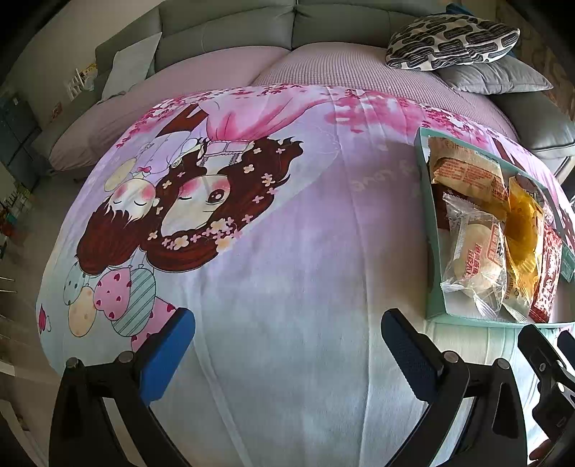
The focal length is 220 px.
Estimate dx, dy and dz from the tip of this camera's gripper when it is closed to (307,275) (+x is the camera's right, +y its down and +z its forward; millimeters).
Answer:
(17, -12, 48)

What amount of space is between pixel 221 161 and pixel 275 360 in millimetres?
230

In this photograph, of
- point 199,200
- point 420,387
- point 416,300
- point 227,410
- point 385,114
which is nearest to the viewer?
point 420,387

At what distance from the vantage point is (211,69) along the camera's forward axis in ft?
1.713

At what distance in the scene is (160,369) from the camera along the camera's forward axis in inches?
2.60

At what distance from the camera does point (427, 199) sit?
18.3 cm

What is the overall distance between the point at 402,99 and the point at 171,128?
1.365ft

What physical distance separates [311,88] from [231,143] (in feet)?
0.689

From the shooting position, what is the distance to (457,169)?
14.4 cm

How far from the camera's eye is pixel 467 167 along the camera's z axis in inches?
5.41

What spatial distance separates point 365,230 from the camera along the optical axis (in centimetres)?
19.1

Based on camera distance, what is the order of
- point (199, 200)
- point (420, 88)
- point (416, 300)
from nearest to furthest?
point (416, 300) < point (199, 200) < point (420, 88)

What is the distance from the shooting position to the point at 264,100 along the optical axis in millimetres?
320

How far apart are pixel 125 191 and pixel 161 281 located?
0.542ft

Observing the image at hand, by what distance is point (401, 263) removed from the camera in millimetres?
172

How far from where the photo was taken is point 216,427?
0.408 feet

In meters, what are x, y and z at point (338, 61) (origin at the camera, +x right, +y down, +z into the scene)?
(0.133, -0.474, 0.403)

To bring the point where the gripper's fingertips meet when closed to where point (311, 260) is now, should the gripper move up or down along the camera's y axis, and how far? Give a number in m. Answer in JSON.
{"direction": "up", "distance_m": 0.024}

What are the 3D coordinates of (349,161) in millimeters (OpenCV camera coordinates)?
(71, -98, 231)

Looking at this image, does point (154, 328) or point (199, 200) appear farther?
point (199, 200)

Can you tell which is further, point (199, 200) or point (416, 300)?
point (199, 200)

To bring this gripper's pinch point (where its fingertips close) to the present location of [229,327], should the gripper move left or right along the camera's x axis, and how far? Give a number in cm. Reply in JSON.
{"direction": "left", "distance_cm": 4.5}

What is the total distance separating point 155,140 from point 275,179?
23.4cm

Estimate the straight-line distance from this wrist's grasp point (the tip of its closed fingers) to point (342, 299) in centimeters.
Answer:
5.7

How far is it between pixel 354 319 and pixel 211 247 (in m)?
0.141

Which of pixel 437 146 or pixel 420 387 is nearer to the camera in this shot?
pixel 420 387

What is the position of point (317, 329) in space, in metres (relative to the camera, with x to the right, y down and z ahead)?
(0.024, 0.062, 0.157)
